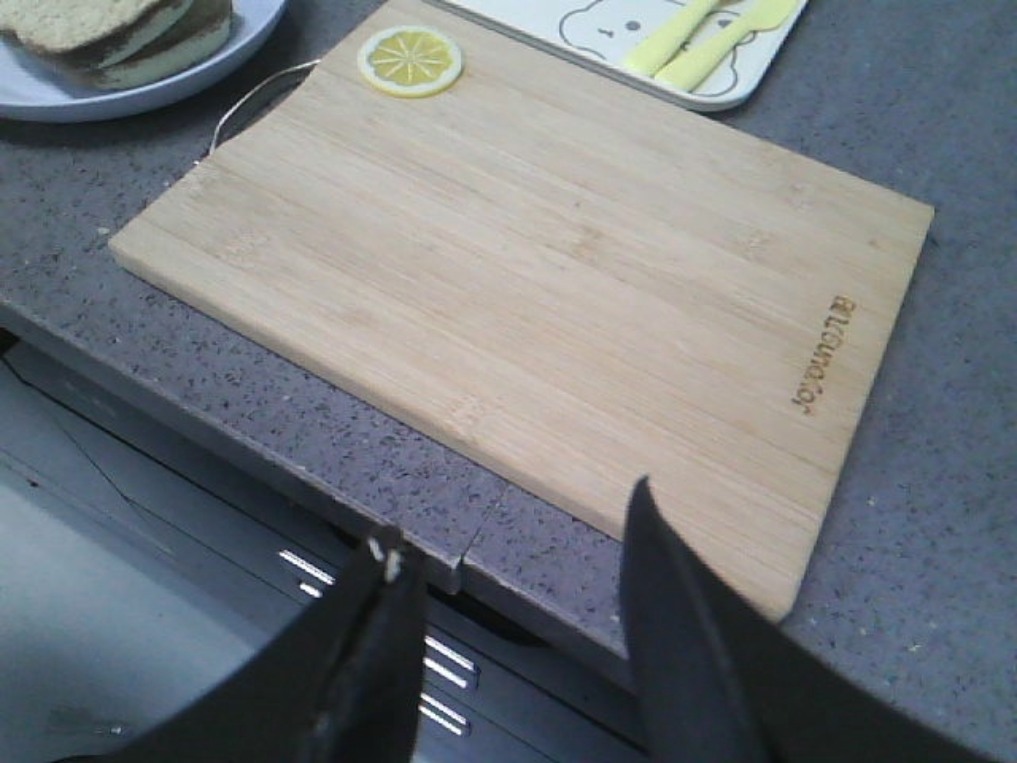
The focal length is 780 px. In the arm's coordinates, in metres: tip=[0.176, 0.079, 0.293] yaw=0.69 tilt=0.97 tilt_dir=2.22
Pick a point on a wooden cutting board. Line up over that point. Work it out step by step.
Wooden cutting board: at (541, 271)
Going straight down, the gripper lands at: (496, 760)
Error right in the picture ≈ 0.021 m
Error up in the picture ≈ 0.204 m
Picture right, in the arm's axes = (cos(yaw), sin(yaw)) = (cos(0.69), sin(0.69)) = (0.771, 0.637)
Picture up, in the arm's axes = (-sin(yaw), cos(yaw)) = (-0.637, 0.771)
Move = error right × picture right + error up × picture up = 0.021 × (0.771, 0.637) + 0.204 × (-0.637, 0.771) = (-0.114, 0.171) m
Target = tip + move = (0.176, 0.079) + (-0.114, 0.171) = (0.062, 0.250) m
Length of the move = √((-0.114)² + 0.171²) = 0.206 m
Lined up before the move (within 0.02 m)? 0.206 ≥ 0.02, so no
